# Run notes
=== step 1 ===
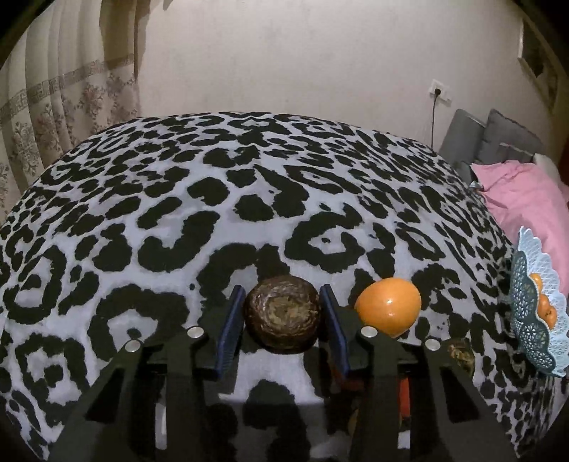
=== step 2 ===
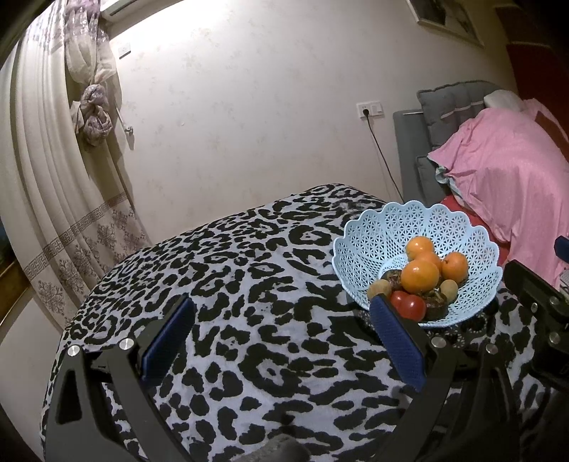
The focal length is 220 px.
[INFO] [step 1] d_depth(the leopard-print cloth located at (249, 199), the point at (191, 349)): 111 mm
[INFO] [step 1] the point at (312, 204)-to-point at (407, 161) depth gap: 113 mm
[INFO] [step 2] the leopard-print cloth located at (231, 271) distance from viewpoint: 361 mm
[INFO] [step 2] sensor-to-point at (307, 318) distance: 244 mm
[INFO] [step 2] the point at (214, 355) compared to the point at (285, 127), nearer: the point at (214, 355)
